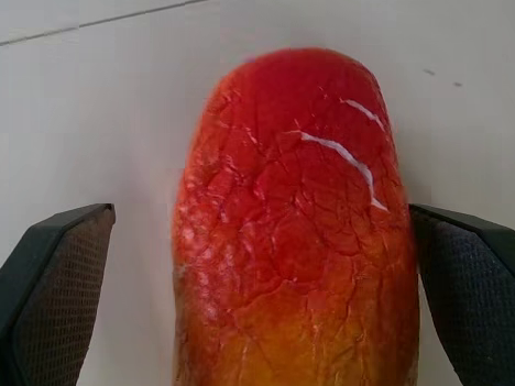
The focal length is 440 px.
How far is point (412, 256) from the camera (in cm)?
7.8
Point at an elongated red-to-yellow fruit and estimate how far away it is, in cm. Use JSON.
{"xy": [297, 273], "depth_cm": 7.0}
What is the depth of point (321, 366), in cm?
6.5
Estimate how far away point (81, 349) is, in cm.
8.1
